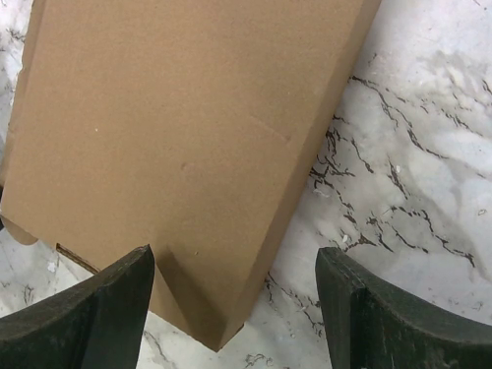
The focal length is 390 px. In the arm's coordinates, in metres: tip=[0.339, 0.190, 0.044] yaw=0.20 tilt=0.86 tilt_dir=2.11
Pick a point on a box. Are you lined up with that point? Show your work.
Box: at (178, 92)
Spot straight below the gripper: (234, 253)
Offset right in the picture ≈ -0.020 m
Offset up in the picture ≈ 0.062 m
Picture right, in the arm's axes = (cos(yaw), sin(yaw)) = (cos(0.20), sin(0.20)) = (0.980, 0.199)
Picture up, in the arm's axes = (-sin(yaw), cos(yaw)) = (-0.199, 0.980)
Move = offset right · picture right + offset up · picture up = -0.020 · (0.980, 0.199) + 0.062 · (-0.199, 0.980) = (-0.032, 0.057) m
New position = tip + move = (0.339, 0.190) + (-0.032, 0.057) = (0.307, 0.247) m
Distance to move = √((-0.032)² + 0.057²) = 0.065 m
Lined up (within 0.02 m)? 0.065 ≥ 0.02, so no
